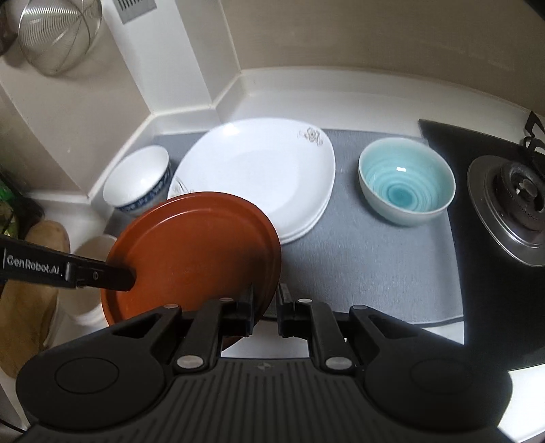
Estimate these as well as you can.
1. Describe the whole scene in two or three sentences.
A black gripper is at a reddish-brown plate over a kitchen counter. A white plate and some bowls sit on or around a grey mat, with part of a black hob to the right. A metal strainer hangs at the upper left.
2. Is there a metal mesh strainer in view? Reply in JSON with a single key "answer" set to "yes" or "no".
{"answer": "yes"}
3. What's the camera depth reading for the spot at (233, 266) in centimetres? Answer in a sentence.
I'd say 17.8 centimeters.
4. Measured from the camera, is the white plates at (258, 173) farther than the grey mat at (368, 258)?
yes
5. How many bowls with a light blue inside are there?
There is one bowl with a light blue inside.
